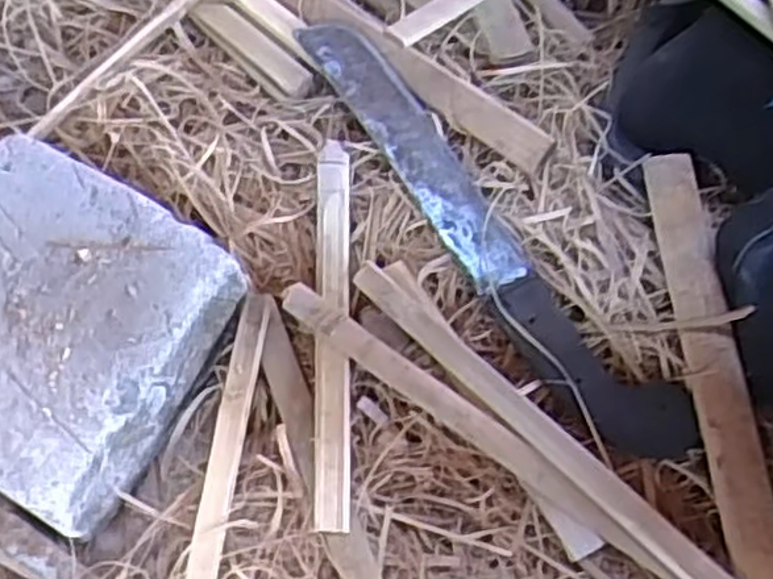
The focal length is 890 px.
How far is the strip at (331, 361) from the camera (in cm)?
57.2
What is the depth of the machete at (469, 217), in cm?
58.6
